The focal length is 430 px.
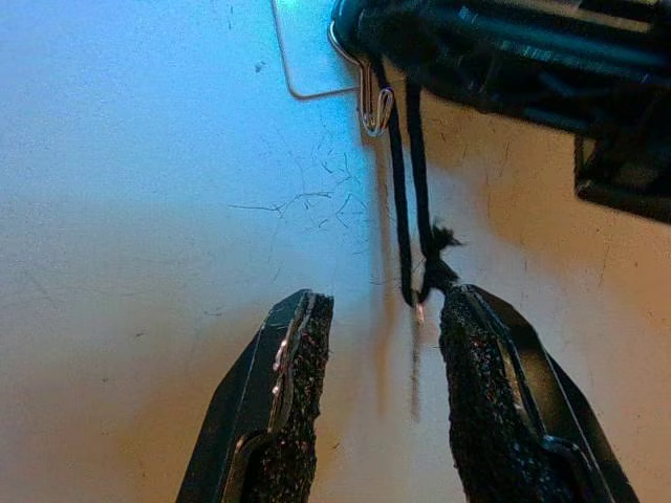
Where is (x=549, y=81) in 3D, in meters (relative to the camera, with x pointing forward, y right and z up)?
(0.088, 0.043, 0.035)

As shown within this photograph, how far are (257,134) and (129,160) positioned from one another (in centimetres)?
3.4

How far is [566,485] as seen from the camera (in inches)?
2.33

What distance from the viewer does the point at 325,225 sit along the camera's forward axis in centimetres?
12.9

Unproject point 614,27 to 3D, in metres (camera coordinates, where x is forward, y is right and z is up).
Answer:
(0.081, 0.052, 0.042)

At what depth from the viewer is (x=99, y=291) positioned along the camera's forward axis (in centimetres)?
11.5

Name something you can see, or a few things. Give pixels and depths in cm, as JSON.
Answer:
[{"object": "silver metal hook", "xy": [374, 106], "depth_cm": 12.6}]

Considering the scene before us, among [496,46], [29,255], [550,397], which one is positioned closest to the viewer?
[550,397]

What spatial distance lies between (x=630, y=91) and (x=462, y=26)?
0.04m

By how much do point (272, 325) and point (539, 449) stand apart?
5.1 cm

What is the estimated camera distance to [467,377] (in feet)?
0.27

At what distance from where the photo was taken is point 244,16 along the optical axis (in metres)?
0.11

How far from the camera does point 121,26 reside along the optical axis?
0.11 meters

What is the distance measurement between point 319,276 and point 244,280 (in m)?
0.02

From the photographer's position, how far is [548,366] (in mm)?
71

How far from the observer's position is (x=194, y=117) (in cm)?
11.5

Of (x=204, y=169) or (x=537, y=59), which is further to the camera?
(x=204, y=169)

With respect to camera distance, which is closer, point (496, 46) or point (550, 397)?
point (550, 397)
